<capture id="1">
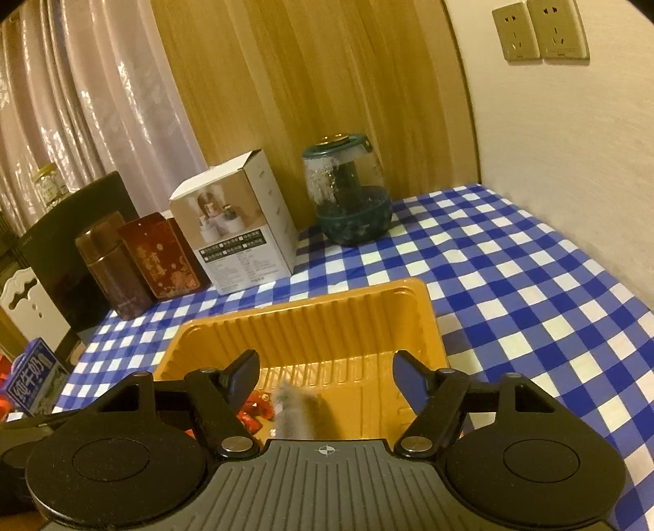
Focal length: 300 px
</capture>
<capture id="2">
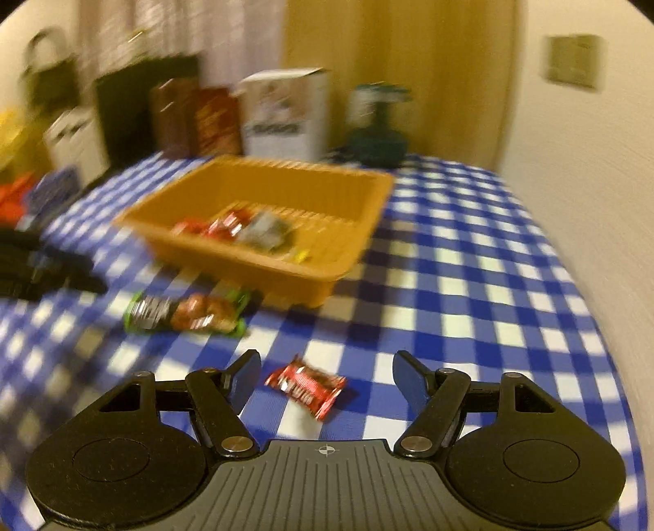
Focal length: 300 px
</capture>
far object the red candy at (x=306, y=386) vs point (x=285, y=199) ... point (x=285, y=199)
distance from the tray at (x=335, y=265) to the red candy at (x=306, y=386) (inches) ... 3
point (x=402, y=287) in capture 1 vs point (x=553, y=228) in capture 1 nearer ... point (x=402, y=287) in capture 1
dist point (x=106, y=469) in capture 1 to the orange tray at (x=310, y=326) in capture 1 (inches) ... 10
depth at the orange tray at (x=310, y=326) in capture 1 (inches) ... 12
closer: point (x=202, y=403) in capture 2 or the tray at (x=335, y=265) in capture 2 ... point (x=202, y=403) in capture 2
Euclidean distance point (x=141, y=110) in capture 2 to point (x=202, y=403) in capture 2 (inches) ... 40
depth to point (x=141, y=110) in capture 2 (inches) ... 28
